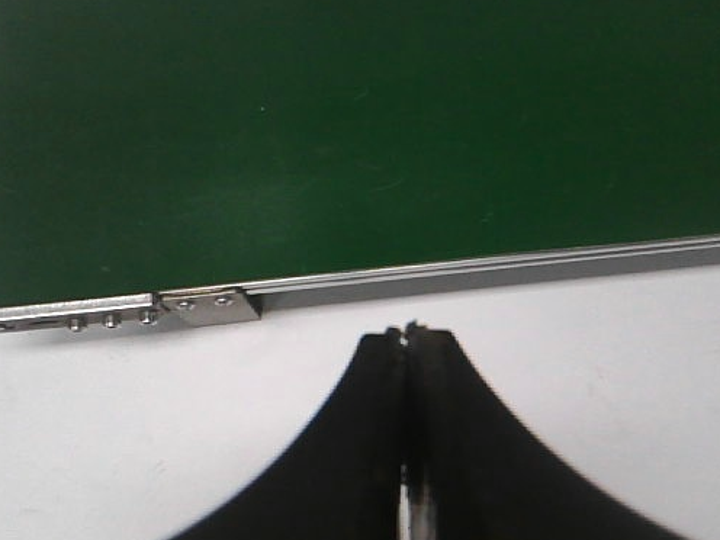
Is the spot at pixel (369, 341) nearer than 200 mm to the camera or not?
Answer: Yes
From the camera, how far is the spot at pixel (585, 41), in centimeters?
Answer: 33.1 cm
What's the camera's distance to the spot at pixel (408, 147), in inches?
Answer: 12.6 in
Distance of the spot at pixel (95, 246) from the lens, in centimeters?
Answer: 30.9 cm
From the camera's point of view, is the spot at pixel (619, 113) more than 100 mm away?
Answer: Yes
